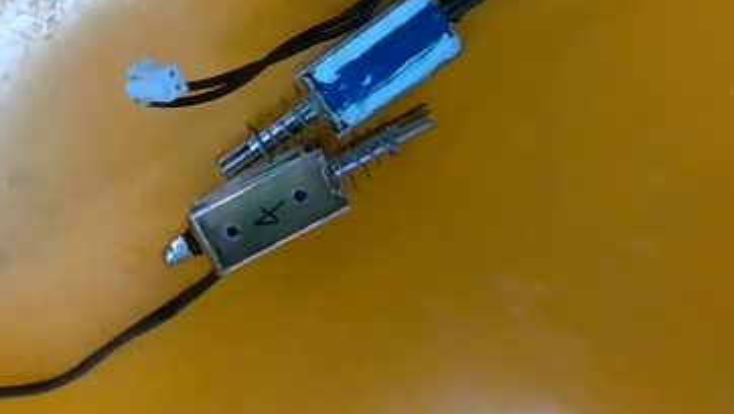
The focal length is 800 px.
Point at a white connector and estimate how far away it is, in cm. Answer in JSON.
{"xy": [149, 78], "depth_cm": 16.7}
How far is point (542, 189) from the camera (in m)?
0.17
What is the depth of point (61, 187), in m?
0.17
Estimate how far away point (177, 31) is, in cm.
16.5
